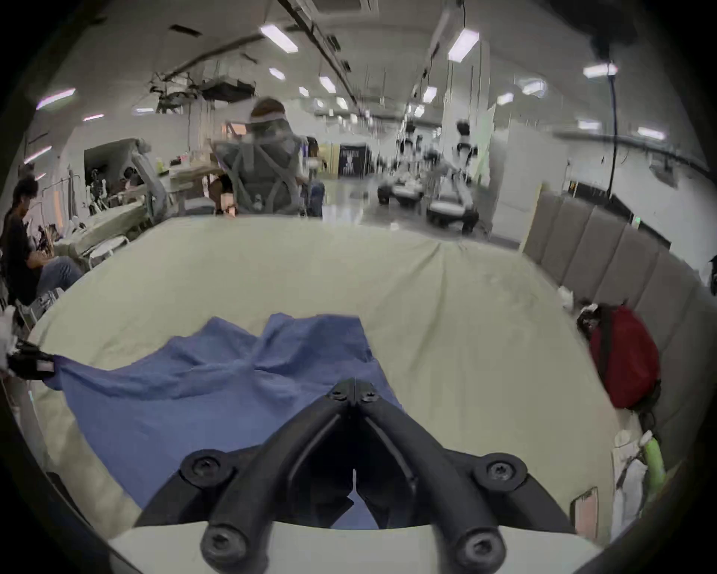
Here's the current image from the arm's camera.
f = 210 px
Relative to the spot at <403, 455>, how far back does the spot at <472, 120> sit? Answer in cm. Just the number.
360.1
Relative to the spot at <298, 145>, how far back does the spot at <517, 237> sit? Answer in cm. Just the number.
149.1
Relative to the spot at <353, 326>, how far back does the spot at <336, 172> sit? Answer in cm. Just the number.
560.8
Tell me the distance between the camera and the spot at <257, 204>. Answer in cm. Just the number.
111.3
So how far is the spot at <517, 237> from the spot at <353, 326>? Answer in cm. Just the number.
313.9
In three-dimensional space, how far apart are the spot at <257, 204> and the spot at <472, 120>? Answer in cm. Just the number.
557.7
